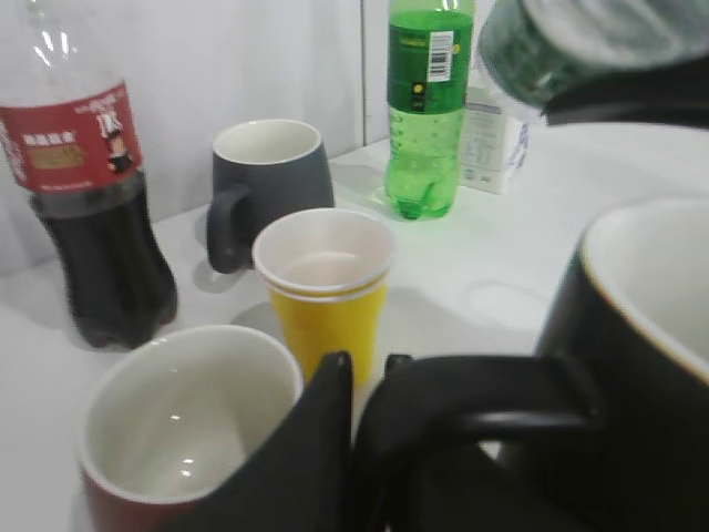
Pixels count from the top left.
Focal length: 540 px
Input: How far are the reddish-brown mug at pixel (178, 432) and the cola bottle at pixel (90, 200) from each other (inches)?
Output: 4.9
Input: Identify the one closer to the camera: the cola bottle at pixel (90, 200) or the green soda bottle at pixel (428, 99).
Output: cola bottle
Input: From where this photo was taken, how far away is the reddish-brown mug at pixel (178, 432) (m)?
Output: 0.243
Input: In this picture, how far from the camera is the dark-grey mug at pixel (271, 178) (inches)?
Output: 14.2
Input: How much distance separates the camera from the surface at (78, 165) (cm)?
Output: 26.5
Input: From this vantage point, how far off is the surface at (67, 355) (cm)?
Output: 33.3
